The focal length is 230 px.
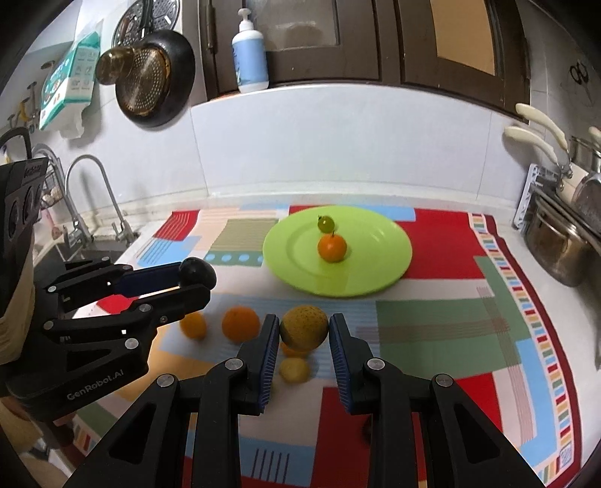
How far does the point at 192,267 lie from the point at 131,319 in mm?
62

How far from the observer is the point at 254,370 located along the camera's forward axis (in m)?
0.073

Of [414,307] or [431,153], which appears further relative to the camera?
[431,153]

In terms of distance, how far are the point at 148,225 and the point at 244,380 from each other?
57.6 cm

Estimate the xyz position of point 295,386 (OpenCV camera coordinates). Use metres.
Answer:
(-0.008, 0.118, 0.190)

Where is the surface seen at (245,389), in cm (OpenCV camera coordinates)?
(-2.0, 4.4, 6.7)

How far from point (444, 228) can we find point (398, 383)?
388 mm

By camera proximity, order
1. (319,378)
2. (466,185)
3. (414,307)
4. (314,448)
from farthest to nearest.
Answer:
(466,185) → (414,307) → (319,378) → (314,448)

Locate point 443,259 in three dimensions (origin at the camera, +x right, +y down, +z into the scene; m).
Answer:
(0.212, 0.003, 0.308)

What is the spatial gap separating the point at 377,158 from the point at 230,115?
279 millimetres

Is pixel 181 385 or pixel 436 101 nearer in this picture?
pixel 181 385

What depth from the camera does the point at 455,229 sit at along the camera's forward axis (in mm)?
361

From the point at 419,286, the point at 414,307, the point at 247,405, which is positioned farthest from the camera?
the point at 419,286

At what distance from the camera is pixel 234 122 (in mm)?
359

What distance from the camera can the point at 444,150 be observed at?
1.102ft

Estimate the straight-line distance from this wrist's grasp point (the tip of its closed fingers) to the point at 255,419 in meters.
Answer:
0.119

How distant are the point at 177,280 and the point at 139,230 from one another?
0.467 meters

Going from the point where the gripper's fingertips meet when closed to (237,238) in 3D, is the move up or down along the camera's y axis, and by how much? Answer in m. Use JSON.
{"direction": "up", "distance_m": 0.071}

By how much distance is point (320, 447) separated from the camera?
0.465ft

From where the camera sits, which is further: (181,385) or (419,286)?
(419,286)

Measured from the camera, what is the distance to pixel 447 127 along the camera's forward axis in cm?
30.6

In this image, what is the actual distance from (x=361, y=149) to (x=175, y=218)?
0.415 metres

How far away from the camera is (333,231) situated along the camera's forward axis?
372 mm

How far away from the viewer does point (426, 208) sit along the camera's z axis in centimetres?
39.8

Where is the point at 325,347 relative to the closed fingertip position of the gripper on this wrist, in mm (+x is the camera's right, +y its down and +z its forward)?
(20, 54, 92)

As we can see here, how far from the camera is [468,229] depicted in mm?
359

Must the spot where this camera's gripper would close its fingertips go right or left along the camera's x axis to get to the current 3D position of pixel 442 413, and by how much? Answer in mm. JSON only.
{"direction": "right", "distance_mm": 39}
